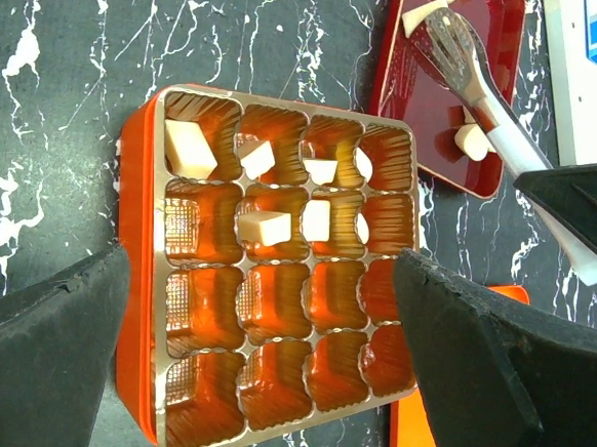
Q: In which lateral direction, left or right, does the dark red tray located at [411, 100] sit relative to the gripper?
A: Right
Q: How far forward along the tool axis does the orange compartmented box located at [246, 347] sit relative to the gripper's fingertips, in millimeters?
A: About 6 mm
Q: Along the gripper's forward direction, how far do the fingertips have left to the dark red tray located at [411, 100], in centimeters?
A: About 23.4 cm
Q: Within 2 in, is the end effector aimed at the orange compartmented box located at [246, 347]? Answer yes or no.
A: No
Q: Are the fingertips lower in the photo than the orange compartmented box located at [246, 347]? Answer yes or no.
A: No
